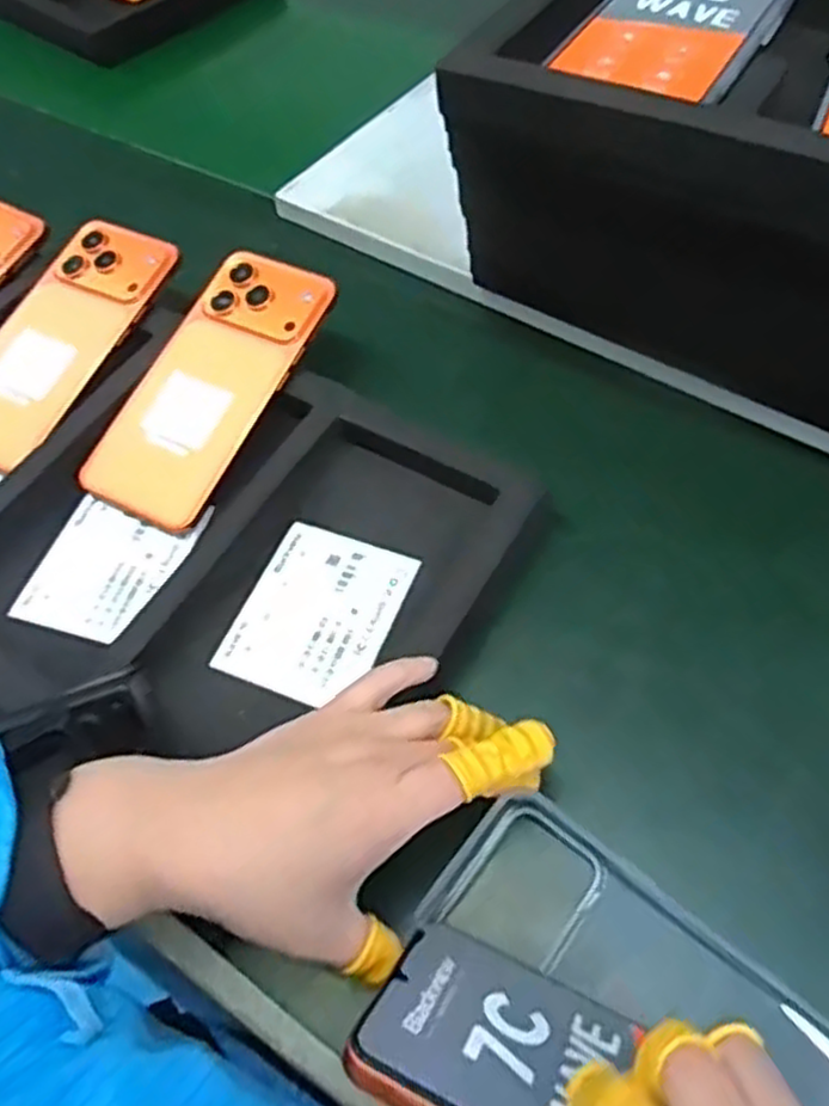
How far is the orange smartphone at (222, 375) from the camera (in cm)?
46.4
